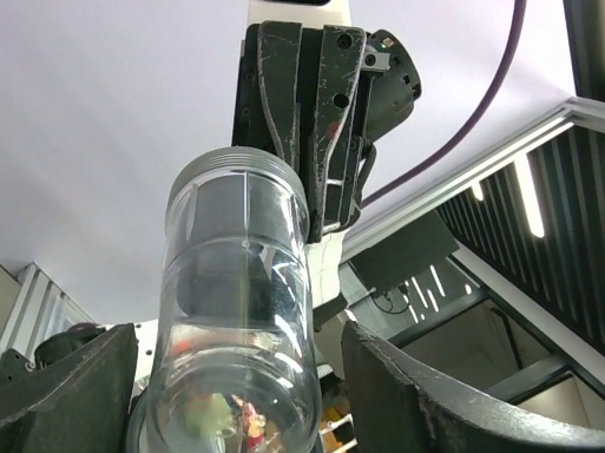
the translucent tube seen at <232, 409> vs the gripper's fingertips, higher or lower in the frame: lower
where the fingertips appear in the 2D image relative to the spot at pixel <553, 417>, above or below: above
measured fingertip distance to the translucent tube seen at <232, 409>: 3.6 centimetres
